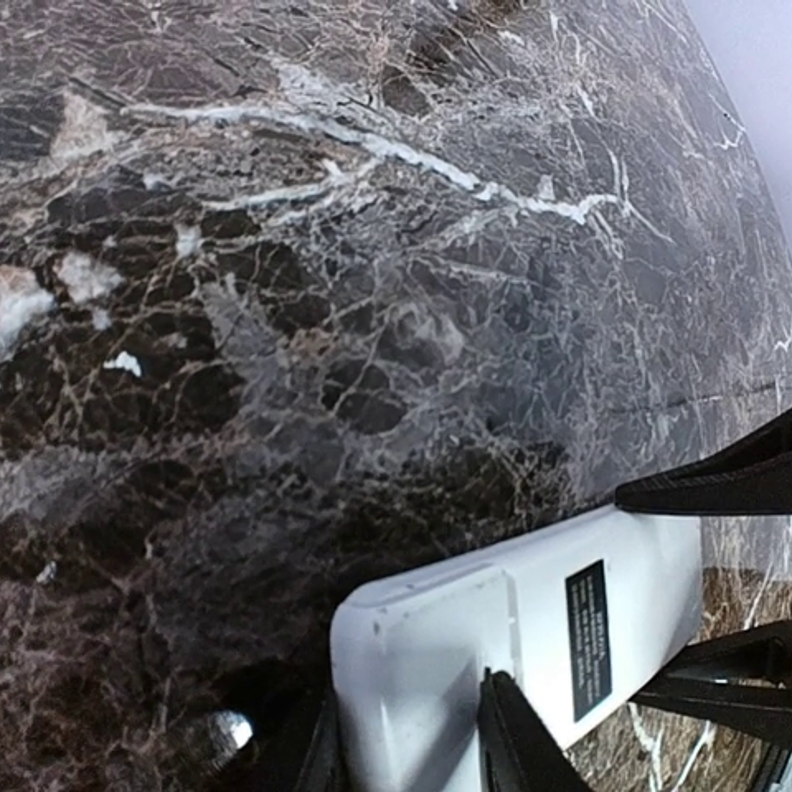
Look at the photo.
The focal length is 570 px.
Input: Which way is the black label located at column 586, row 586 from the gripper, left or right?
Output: right
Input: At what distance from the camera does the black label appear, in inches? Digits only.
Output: 4.7
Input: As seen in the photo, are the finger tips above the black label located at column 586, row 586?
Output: no
